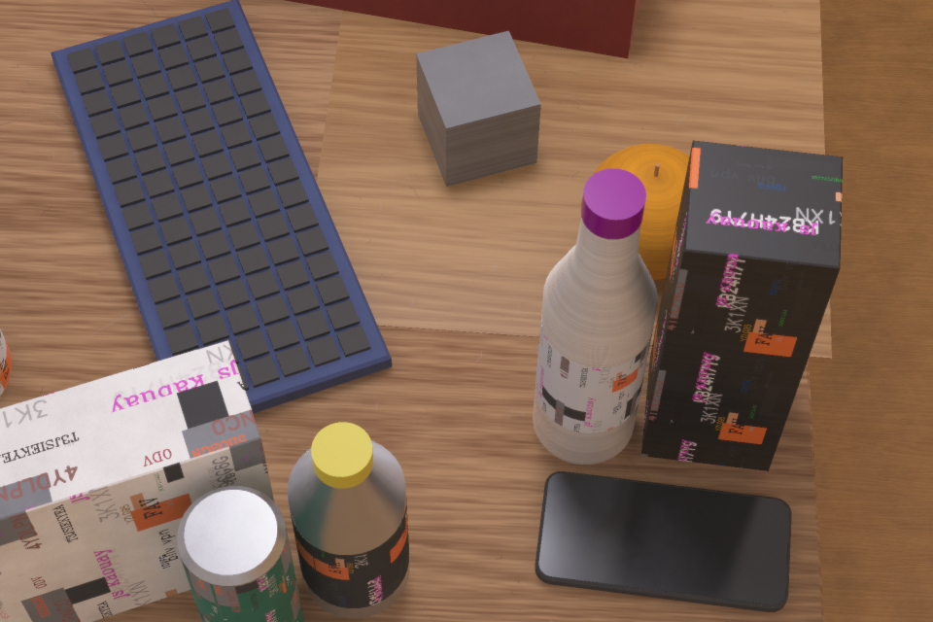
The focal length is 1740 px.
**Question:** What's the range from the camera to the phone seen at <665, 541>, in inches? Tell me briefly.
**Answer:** The camera is 38.6 inches from the phone seen at <665, 541>.

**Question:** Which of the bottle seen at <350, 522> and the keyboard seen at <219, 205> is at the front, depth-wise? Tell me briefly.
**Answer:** The bottle.

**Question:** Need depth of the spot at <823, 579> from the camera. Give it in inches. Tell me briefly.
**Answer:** Estimated at 76.0 inches.

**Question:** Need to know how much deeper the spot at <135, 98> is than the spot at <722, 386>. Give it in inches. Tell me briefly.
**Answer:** Around 7.7 inches, I think.

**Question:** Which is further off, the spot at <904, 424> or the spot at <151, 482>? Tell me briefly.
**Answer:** The spot at <904, 424>, I'd say.

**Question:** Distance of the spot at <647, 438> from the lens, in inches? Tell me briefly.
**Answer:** Roughly 39.3 inches.

